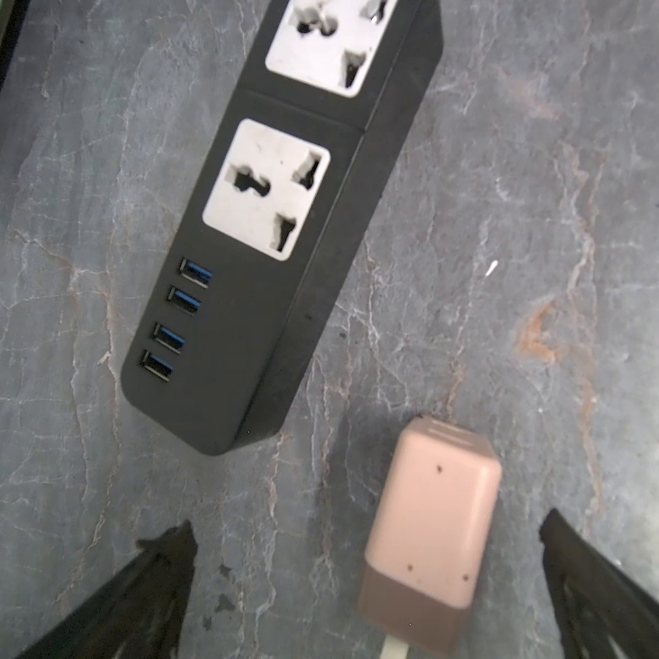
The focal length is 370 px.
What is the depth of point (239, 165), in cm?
11.7
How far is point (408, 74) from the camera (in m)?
0.118
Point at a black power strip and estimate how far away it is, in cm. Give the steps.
Pixel: (316, 124)
Edge pixels: (200, 175), (359, 243)
Size in pixels = √((359 − 200)² + (243 − 175)²) = 173 px
Physical size ≈ 5.6 cm
Depth = focal length × physical size ÷ size in pixels = 370 × 5.6 ÷ 173 = 12.0 cm
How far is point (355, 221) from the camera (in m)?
0.126
